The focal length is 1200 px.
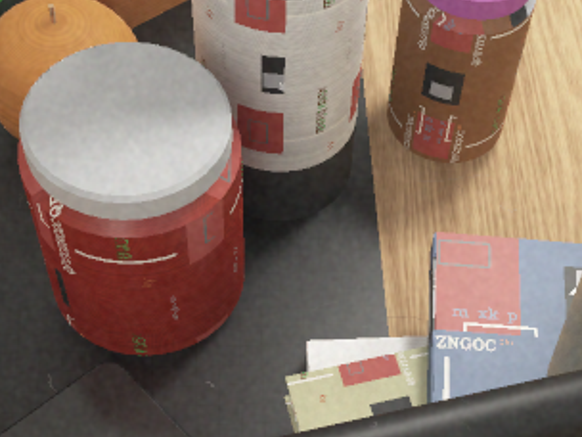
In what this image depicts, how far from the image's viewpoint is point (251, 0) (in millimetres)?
488

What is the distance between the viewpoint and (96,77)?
49.8 cm

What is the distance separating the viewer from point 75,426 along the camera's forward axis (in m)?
0.53

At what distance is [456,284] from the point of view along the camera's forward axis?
20.49 inches

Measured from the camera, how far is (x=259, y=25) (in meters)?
0.50

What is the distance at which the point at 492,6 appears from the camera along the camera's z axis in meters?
0.54

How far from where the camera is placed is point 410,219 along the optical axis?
2.003ft
